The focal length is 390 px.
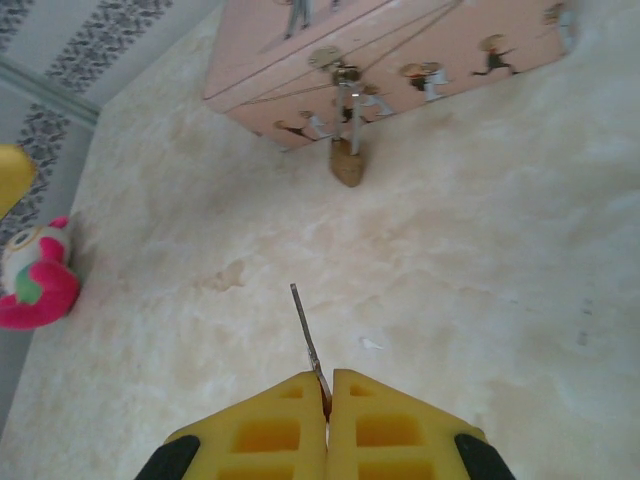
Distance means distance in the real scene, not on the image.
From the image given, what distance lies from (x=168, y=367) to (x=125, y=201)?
0.302 m

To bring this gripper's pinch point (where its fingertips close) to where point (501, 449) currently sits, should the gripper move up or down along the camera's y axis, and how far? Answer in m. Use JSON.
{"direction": "down", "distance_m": 0.061}

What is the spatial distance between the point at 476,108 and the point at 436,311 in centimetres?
13.0

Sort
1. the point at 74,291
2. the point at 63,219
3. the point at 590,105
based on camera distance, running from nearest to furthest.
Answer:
the point at 590,105, the point at 74,291, the point at 63,219

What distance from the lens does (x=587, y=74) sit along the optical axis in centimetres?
20.9

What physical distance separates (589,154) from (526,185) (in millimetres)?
32

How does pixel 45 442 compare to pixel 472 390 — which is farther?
pixel 45 442

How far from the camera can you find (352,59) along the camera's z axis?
0.237 m

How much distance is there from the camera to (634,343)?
0.164 meters

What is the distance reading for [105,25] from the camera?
64.4 centimetres

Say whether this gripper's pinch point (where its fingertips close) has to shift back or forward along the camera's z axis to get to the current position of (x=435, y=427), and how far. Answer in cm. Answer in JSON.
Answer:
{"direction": "back", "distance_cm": 2.7}

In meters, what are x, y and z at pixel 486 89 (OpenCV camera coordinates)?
(0.105, -0.097, 0.246)

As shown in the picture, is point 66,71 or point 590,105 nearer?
point 590,105

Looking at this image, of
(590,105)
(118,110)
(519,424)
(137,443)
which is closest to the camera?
(519,424)

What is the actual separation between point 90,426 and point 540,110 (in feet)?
1.709

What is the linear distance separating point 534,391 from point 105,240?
58.0 cm

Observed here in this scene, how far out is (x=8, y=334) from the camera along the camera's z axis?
0.678 metres

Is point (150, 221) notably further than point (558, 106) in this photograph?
Yes

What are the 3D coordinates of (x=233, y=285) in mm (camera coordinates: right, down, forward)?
(-77, 37, 349)

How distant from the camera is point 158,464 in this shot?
5.7 centimetres

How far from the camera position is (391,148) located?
0.922 feet

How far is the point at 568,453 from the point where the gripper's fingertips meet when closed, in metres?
0.140

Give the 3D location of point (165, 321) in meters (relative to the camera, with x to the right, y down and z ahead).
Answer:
(-0.159, 0.079, 0.403)

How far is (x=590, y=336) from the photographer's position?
0.174 meters

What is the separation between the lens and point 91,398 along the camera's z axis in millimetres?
455

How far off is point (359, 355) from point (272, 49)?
20.7 centimetres

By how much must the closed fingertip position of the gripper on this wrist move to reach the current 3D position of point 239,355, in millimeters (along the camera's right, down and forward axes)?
(-66, 54, 223)
